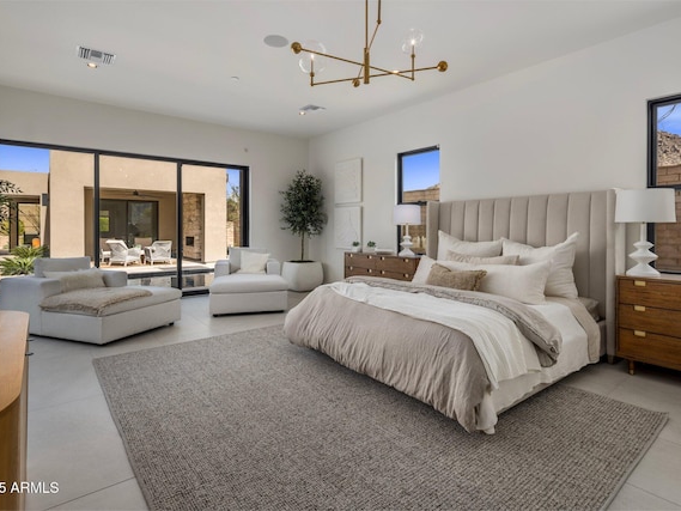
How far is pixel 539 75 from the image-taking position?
406 centimetres

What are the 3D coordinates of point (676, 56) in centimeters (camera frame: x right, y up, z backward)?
(283, 167, -315)

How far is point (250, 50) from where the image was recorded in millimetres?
3901

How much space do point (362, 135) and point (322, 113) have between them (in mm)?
804

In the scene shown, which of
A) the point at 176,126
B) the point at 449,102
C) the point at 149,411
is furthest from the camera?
the point at 176,126

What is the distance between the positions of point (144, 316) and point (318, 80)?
11.0 ft

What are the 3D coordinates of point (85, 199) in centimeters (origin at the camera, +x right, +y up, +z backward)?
(-378, 84, -592)

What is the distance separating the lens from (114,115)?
5.78 metres

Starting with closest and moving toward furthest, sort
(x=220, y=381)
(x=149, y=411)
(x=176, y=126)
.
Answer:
1. (x=149, y=411)
2. (x=220, y=381)
3. (x=176, y=126)

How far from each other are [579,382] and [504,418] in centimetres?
101

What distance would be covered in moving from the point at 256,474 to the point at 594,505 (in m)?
1.47

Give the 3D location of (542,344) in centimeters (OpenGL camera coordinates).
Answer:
(127, -56, -239)

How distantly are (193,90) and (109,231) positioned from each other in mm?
2674

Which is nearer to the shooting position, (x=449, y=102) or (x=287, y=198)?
(x=449, y=102)

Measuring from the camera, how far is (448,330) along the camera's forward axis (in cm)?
227

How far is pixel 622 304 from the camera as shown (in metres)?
3.05

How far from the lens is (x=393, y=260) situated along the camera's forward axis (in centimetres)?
518

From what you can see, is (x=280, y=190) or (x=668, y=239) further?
(x=280, y=190)

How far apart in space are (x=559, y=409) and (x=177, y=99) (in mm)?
5669

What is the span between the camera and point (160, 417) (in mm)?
2404

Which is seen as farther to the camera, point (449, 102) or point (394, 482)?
point (449, 102)

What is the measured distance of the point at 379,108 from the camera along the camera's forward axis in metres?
5.64

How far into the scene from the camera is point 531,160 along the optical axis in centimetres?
414
